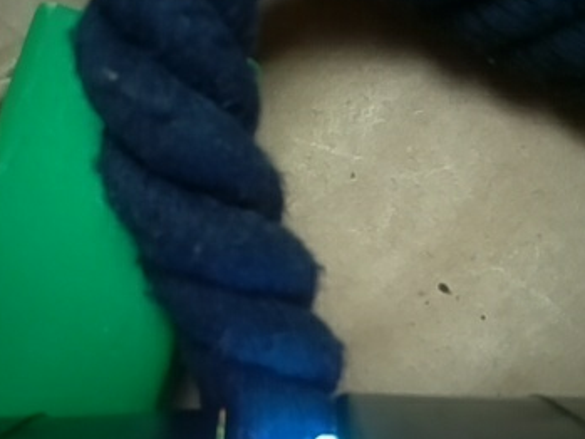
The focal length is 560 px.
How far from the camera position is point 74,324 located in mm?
72

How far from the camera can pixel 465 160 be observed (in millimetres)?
97

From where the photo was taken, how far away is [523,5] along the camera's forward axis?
0.079 m

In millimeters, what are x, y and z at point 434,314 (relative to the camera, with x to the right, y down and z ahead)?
(24, 16, 94)

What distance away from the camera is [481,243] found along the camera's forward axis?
0.313ft

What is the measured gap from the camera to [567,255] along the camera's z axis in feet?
0.312

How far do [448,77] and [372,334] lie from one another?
0.046m

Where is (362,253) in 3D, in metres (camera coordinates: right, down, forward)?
(0.012, 0.006, 0.095)

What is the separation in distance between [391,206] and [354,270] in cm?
1.3

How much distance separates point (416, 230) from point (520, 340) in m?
0.026

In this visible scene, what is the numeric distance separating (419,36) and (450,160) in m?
0.022

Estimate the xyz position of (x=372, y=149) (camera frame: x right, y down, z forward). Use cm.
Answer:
(1.4, -1.2, 9.7)

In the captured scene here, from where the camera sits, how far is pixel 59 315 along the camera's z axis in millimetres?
72

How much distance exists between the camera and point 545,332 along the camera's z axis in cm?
9.4

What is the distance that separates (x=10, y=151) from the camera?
7.3cm

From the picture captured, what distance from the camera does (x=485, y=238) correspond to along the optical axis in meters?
0.095
